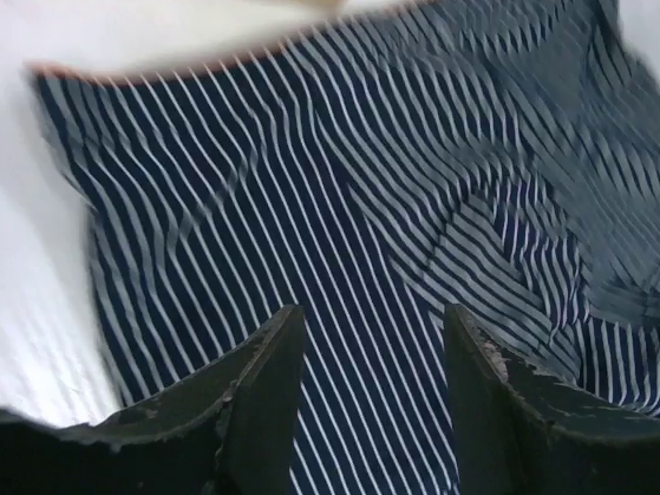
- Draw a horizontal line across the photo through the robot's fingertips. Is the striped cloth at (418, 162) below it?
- No.
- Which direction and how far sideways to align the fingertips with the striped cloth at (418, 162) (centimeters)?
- Probably 2 cm right.
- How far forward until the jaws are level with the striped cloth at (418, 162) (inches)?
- About 4 in along the axis.
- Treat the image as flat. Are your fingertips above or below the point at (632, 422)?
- In the image, the fingertips are above the point at (632, 422).
